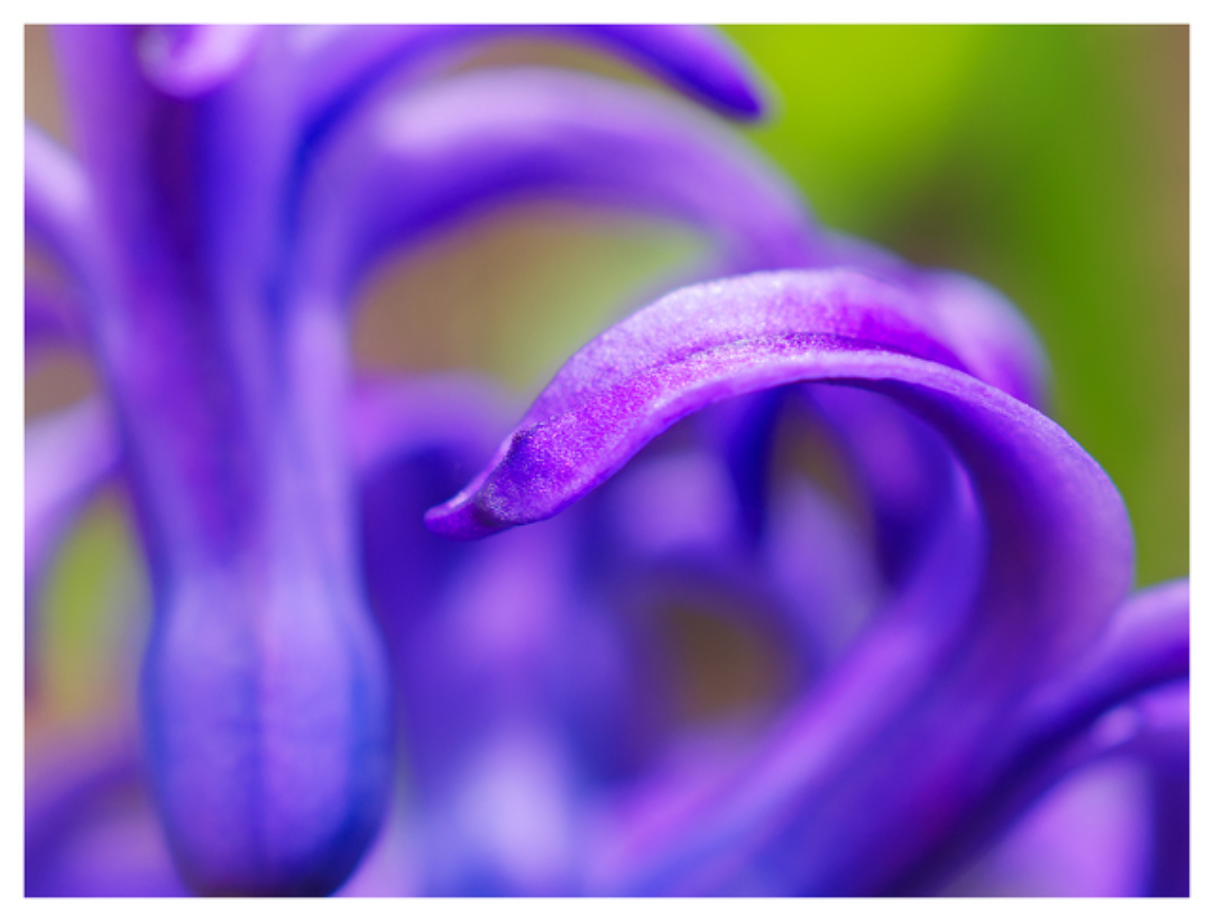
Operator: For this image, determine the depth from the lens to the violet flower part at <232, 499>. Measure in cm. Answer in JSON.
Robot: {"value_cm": 4.4}
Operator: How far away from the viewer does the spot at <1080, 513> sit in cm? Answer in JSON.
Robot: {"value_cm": 4.2}
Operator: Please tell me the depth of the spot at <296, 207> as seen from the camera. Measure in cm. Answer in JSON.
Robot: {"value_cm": 4.5}
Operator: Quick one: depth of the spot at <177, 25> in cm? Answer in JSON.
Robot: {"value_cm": 4.1}
